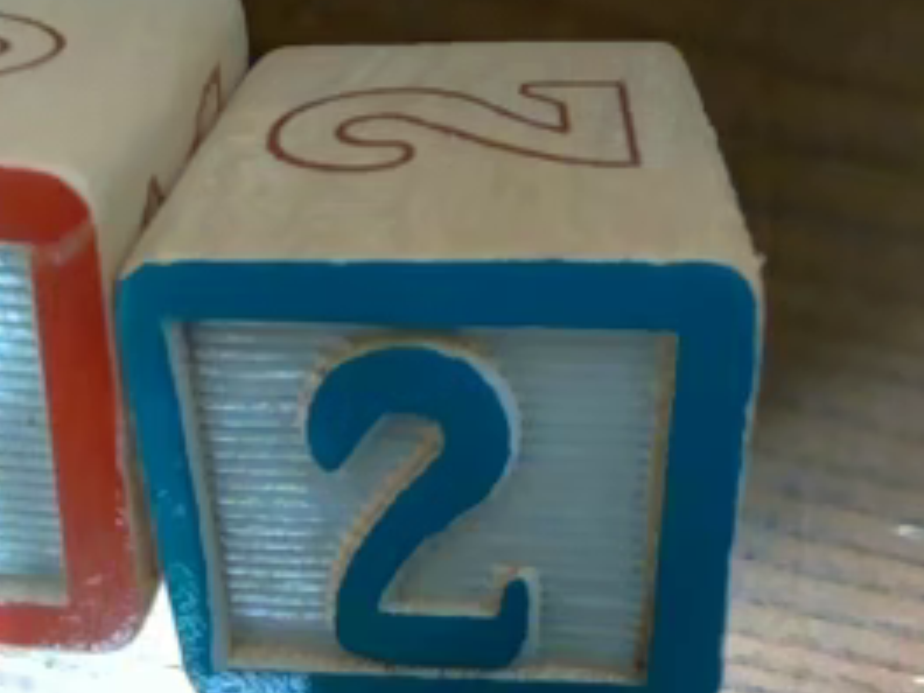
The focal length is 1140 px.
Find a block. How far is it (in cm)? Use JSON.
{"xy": [439, 292], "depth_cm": 5.2}
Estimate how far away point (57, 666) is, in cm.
10.8
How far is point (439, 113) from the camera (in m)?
0.07
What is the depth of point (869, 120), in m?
0.08
